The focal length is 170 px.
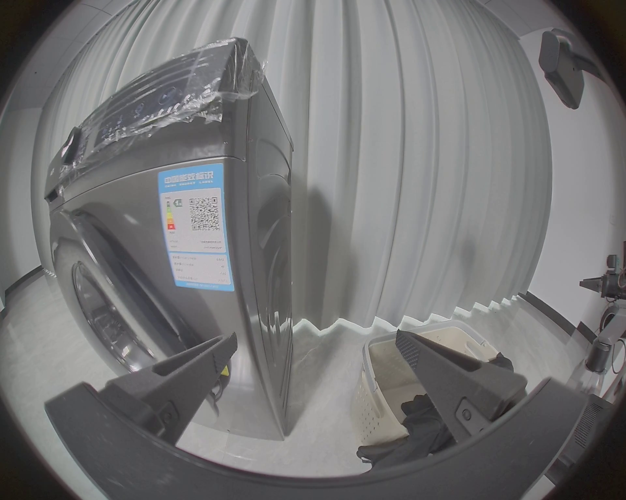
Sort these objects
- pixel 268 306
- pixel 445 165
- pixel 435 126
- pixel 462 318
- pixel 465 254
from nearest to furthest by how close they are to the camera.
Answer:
1. pixel 268 306
2. pixel 435 126
3. pixel 445 165
4. pixel 465 254
5. pixel 462 318

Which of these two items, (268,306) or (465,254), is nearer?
(268,306)

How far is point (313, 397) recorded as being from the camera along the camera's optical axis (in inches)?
20.05

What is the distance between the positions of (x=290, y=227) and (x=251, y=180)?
1.111 ft

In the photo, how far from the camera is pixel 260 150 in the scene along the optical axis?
0.549ft

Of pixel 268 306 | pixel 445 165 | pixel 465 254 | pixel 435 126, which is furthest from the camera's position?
pixel 465 254

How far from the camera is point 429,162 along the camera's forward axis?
0.582 metres

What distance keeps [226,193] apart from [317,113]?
2.230 feet

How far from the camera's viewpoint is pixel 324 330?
0.851 meters

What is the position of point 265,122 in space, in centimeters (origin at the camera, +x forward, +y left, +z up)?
(17.1, 5.6, 15.4)

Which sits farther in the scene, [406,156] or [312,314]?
[312,314]

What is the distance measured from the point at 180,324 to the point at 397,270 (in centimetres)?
85.2

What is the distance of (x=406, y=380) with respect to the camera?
49.8 centimetres

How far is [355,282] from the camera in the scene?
2.666 ft

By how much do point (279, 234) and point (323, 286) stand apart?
47.6cm

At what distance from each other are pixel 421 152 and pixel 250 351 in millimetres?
871

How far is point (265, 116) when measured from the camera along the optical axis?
165 mm

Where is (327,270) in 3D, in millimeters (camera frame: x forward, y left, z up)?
(713, -63, -90)

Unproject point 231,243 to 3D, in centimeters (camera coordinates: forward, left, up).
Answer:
(13.3, 6.7, 0.5)

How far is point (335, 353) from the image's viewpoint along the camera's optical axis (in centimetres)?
71.8

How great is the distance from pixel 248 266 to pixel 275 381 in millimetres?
253

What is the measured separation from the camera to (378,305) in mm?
823

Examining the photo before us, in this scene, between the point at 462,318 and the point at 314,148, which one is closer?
the point at 314,148
